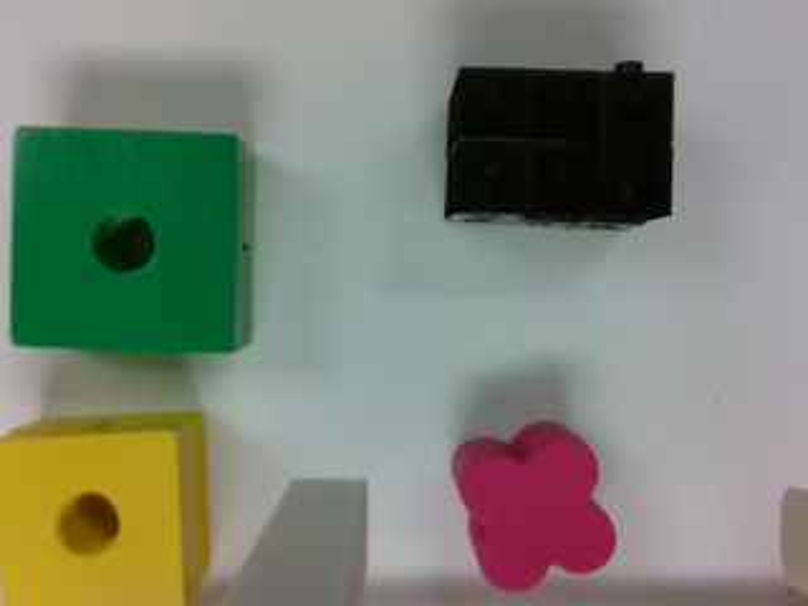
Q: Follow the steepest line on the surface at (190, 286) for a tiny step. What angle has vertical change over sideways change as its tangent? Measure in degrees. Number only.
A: 2
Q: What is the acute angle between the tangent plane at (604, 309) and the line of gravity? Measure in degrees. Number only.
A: 90
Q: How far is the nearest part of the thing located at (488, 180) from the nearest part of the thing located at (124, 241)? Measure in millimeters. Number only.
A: 57
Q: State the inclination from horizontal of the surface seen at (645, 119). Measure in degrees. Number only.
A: 3
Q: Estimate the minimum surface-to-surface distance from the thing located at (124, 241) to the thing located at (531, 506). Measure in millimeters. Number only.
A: 71
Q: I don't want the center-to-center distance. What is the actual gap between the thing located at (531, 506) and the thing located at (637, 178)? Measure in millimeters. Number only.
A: 60
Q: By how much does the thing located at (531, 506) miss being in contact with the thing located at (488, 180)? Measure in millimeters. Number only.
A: 62
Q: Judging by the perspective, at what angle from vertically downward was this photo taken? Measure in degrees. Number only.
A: 3
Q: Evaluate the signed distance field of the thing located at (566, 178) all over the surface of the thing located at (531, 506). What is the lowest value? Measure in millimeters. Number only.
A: 60
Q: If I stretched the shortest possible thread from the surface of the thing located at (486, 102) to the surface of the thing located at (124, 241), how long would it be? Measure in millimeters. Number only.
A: 56
